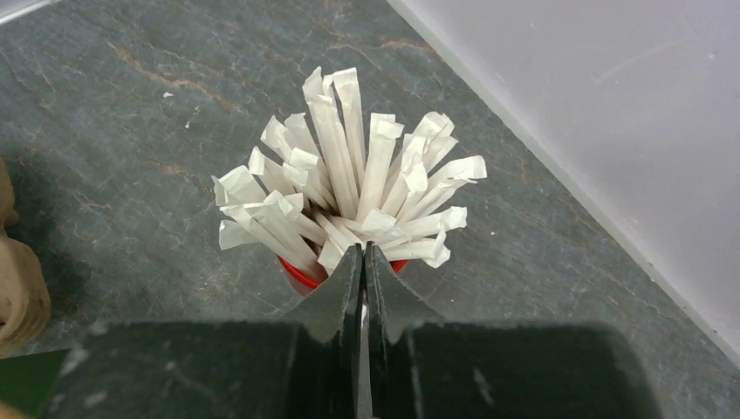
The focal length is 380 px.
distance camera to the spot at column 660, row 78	35.9 cm
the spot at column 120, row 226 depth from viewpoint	39.4 cm
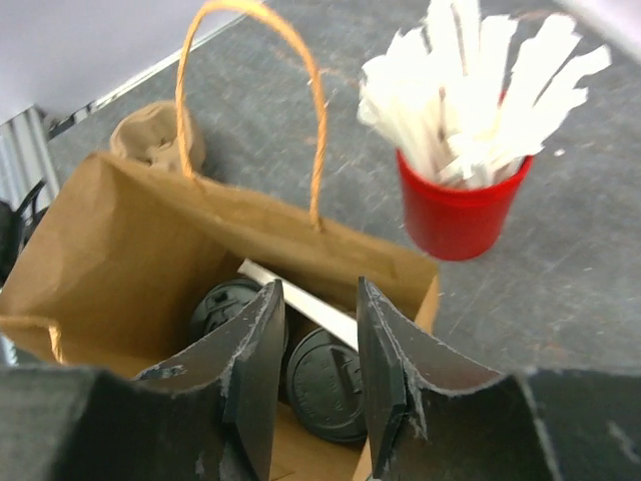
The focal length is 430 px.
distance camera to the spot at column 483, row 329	42.8 cm
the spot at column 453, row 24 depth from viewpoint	30.8 cm
